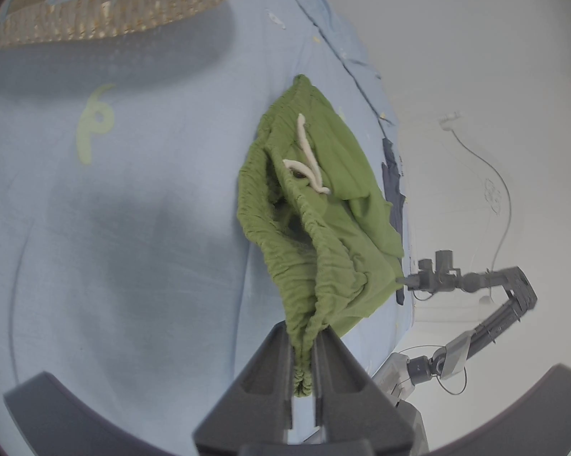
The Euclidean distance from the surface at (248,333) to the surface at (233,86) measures 0.216 meters.
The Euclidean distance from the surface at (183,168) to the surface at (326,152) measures 0.156 meters.
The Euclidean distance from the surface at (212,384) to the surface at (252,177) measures 0.153 meters.
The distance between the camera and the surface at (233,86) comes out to 0.147 meters.
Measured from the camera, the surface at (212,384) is 0.102 meters away.
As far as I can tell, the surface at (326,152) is 0.205 meters from the camera.
